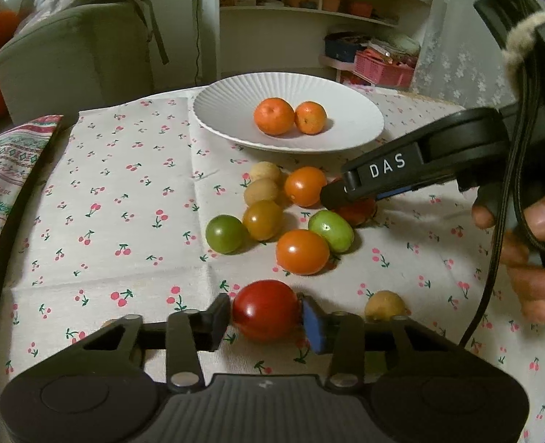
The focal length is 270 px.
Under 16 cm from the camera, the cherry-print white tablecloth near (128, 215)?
no
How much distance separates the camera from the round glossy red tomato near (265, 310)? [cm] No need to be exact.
~13 cm
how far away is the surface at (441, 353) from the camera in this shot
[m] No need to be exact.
~0.06 m
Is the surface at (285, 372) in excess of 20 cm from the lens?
no
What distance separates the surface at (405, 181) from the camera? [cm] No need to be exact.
~10 cm
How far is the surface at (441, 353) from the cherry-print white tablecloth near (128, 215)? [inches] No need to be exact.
~9 in
